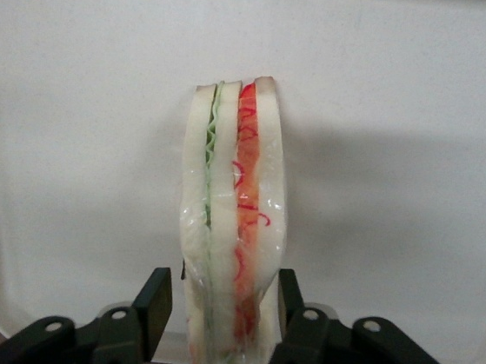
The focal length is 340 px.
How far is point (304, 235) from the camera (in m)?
0.226
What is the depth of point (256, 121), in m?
0.166
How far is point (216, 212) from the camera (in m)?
0.148
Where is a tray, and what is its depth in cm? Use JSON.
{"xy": [406, 135], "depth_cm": 20.4}
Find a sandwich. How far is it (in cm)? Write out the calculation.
Location: (235, 206)
Opposite edges: (180, 228), (286, 228)
Apparent size = 286 - 180 = 106 px
Real size: about 4.7 cm
Depth = focal length * real size / apparent size = 340 * 4.7 / 106 = 15.1 cm
